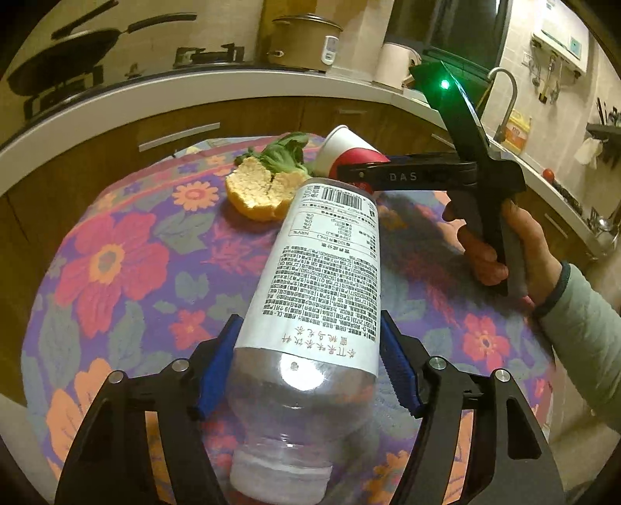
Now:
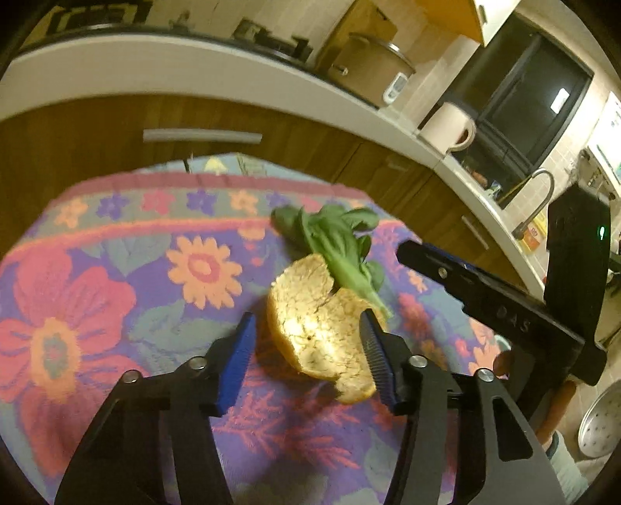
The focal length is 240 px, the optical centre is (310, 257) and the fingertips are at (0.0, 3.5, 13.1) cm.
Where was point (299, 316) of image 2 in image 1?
[255, 198]
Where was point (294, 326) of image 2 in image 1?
[253, 204]
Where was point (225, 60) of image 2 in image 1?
[175, 83]
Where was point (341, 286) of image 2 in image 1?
[276, 172]
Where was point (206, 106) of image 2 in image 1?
[174, 117]
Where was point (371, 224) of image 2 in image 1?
[300, 140]
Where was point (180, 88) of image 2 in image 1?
[150, 113]
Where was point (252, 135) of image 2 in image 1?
[213, 124]
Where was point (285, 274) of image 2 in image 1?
[234, 173]
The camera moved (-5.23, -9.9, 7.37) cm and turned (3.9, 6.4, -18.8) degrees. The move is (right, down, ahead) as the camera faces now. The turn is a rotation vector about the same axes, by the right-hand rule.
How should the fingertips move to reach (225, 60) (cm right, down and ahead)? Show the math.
Match in image 1: (175, 83)
Lens distortion: too large to triangulate
Depth: about 15.2 cm
Right of the camera: about -7.8 cm
Down from the camera: about -18.0 cm
Offset = (right, down, depth) - fingertips = (-7.8, -18.0, 15.2) - (0.0, 3.5, 13.1) = (-7.8, -21.5, 2.1) cm
Would the fingertips close on that exact spot? no
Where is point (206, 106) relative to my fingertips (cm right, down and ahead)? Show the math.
Match in image 1: (174, 117)
Lens distortion: too large to triangulate
Depth: about 19.1 cm
Right of the camera: about -10.6 cm
Down from the camera: about -15.3 cm
Offset = (right, down, depth) - fingertips = (-10.6, -15.3, 19.1) - (0.0, 3.5, 13.1) = (-10.6, -18.8, 6.0) cm
Would the fingertips close on that exact spot? no
